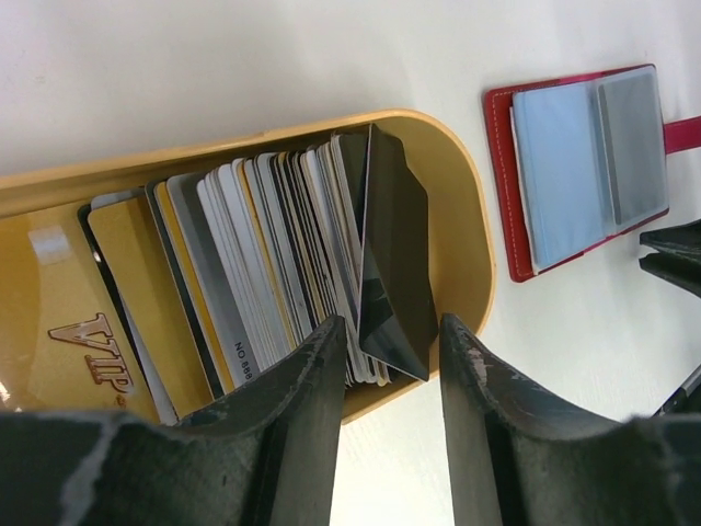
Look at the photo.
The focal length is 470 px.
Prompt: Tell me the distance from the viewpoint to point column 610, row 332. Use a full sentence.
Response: Point column 610, row 332 lies at roughly 12 inches from the camera.

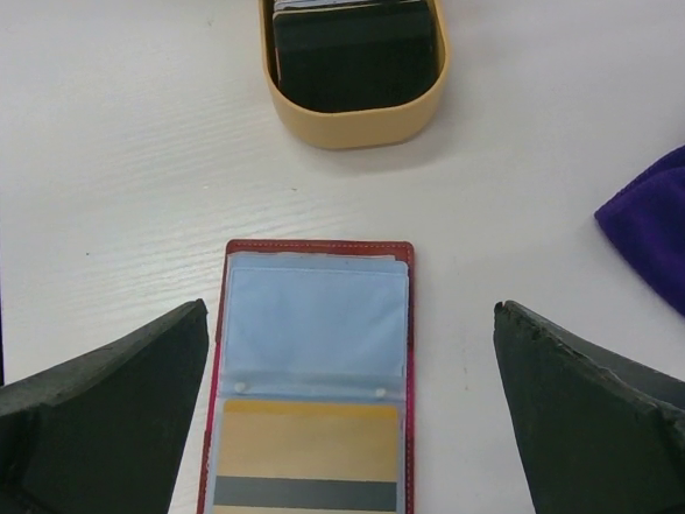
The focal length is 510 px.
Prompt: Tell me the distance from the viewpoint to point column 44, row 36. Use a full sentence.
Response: Point column 44, row 36 lies at roughly 13 inches from the camera.

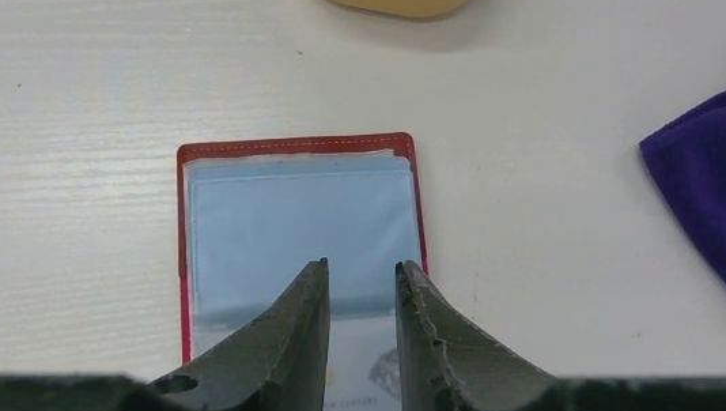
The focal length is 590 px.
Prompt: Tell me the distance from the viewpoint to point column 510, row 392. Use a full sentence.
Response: Point column 510, row 392 lies at roughly 3 inches from the camera.

